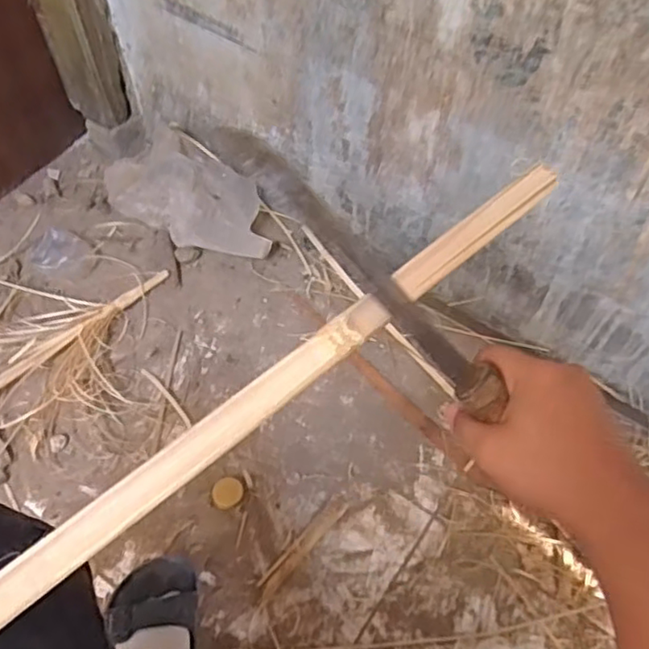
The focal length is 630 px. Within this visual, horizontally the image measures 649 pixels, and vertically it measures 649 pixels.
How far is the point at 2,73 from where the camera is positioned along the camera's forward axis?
3.263 ft

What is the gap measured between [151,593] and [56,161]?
2.561 feet

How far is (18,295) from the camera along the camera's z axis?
97.5cm

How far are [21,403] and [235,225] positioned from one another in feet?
1.339

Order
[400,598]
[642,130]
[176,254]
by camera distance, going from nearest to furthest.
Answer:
[642,130], [400,598], [176,254]

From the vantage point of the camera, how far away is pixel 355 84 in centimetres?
78.7

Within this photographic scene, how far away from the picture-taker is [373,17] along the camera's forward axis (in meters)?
0.706

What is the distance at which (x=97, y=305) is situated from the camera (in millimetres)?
949

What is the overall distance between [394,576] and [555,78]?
586 mm

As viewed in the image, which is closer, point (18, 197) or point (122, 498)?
point (122, 498)

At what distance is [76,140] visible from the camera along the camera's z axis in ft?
3.825

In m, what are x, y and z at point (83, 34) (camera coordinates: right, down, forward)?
(-0.368, -0.443, 0.959)

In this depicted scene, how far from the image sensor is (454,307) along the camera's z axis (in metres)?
0.963

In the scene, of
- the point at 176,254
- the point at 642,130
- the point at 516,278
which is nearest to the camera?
the point at 642,130

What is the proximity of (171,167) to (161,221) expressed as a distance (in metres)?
0.088

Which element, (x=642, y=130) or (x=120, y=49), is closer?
(x=642, y=130)

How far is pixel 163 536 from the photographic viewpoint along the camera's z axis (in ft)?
2.564

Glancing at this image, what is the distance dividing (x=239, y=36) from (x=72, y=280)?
0.444 meters

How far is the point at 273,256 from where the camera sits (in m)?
1.040

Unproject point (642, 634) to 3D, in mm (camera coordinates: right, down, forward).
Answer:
(150, 146, 296)

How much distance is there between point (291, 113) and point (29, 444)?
1.901ft

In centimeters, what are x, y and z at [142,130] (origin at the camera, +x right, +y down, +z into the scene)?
(-33.1, -35.4, 114.7)

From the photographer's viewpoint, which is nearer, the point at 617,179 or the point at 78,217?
the point at 617,179
